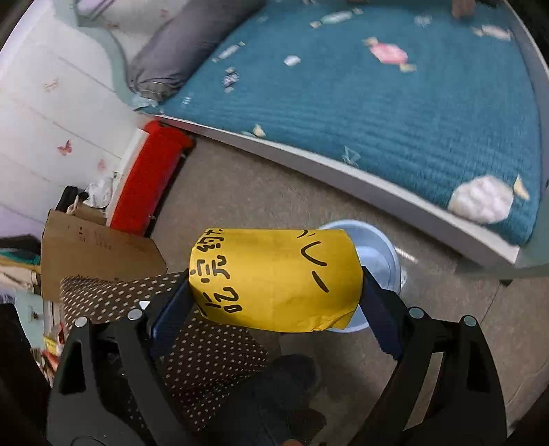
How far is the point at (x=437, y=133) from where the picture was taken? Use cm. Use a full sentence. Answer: The estimated depth of the point at (x=437, y=133) from the camera is 22.3 cm.
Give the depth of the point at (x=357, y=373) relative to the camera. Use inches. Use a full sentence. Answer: From where the picture was taken, the point at (x=357, y=373) is about 22.2 in away.
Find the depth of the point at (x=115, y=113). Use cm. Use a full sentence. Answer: The camera sees the point at (x=115, y=113) at a depth of 108.3 cm.
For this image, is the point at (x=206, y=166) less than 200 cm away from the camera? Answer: yes
